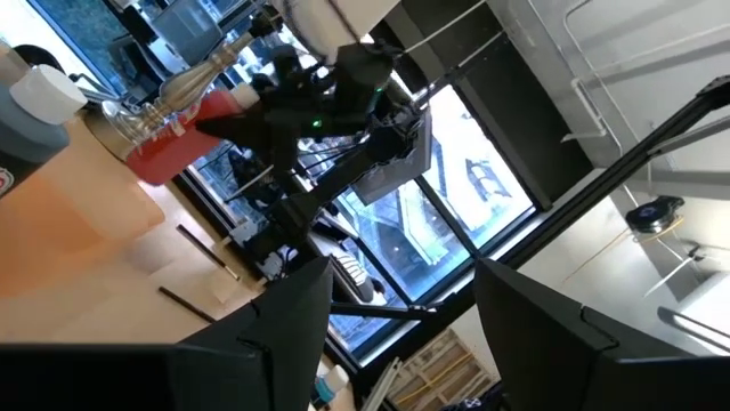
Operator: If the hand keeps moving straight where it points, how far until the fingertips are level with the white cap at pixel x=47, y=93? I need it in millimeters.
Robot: about 116 millimeters
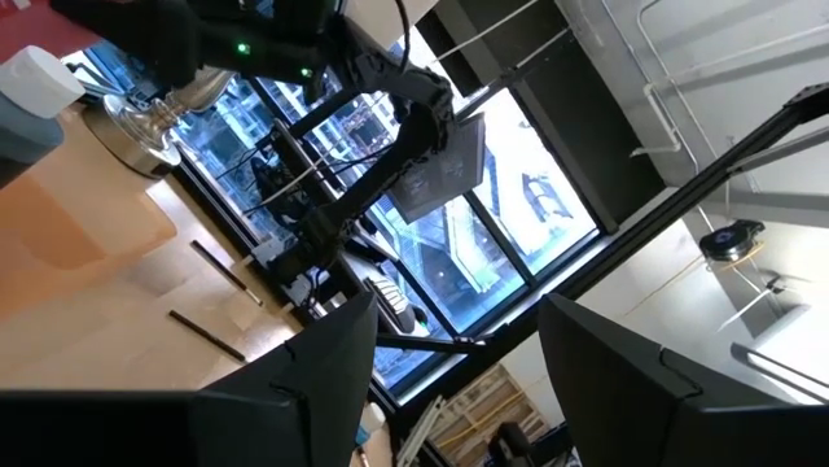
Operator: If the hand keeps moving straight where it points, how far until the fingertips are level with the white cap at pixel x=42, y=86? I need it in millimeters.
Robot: about 114 millimeters
